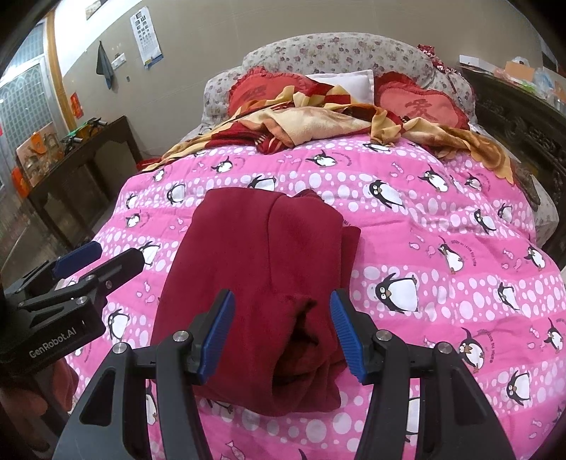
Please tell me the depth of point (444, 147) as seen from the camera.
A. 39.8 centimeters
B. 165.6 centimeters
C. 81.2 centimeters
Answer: A
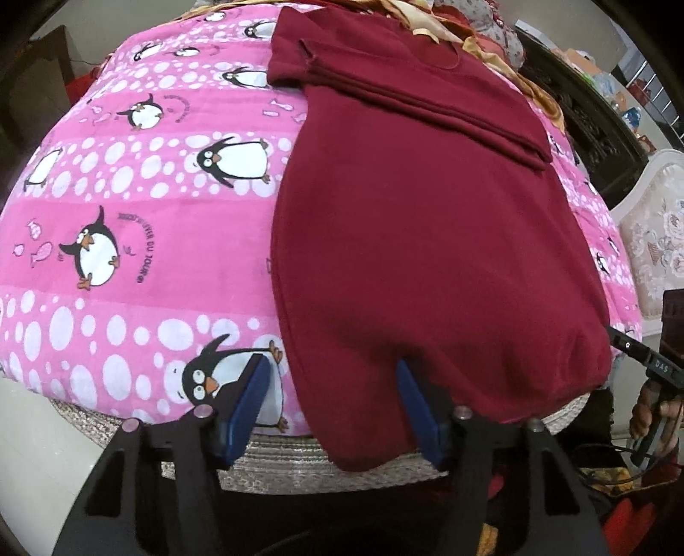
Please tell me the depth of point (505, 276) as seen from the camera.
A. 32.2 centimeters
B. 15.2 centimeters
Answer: B
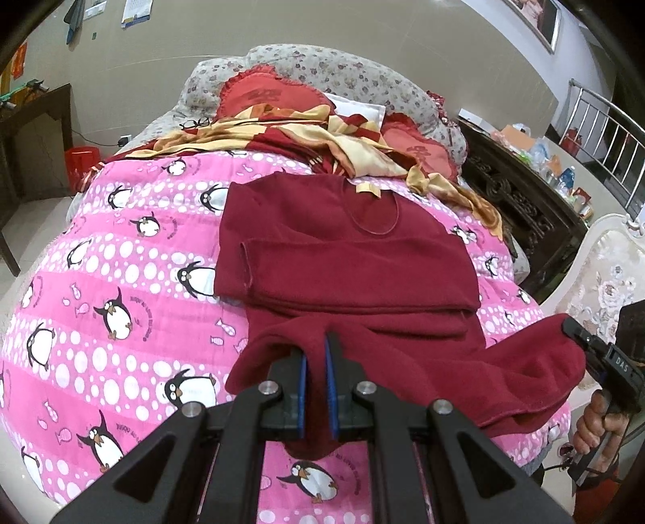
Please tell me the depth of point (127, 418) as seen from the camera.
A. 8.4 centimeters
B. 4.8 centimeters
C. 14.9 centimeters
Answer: C
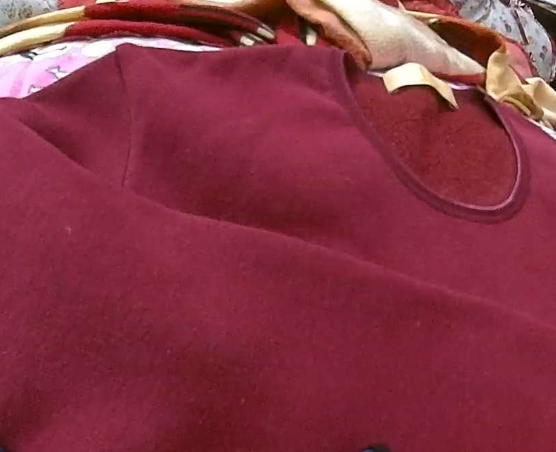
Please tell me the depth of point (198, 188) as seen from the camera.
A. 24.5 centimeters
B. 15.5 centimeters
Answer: B
